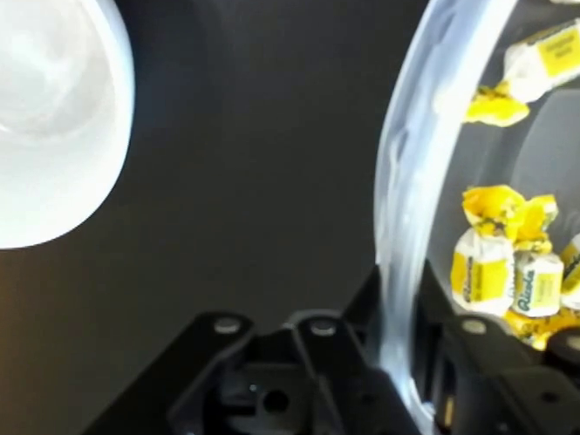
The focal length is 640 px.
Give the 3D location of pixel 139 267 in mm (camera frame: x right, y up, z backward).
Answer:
(-95, -32, -401)

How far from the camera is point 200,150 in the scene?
0.361 metres

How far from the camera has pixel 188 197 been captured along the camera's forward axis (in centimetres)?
37.5

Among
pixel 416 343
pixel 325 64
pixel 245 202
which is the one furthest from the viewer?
pixel 245 202

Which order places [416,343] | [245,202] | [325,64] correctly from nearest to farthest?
[416,343]
[325,64]
[245,202]

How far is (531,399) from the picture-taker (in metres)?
0.096

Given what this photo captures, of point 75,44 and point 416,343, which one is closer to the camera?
point 416,343

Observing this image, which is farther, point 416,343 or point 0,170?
point 0,170

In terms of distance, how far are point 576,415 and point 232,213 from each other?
0.297 metres

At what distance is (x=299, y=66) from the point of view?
335mm

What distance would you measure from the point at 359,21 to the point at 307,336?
0.236 metres

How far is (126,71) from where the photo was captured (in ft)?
0.998

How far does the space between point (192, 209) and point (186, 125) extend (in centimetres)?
5.2

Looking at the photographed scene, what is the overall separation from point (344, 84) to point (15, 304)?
0.864 ft

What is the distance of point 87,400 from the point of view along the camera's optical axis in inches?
18.02

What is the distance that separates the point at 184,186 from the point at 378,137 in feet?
0.376

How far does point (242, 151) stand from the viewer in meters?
0.359

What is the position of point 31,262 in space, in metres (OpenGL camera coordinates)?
(-0.166, -0.029, -0.409)

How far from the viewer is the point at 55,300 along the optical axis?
0.420 m

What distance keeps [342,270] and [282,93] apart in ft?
0.368

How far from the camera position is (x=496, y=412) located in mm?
100

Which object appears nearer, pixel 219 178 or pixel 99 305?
pixel 219 178

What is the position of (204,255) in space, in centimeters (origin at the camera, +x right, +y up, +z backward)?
(-5.3, -2.4, -39.2)
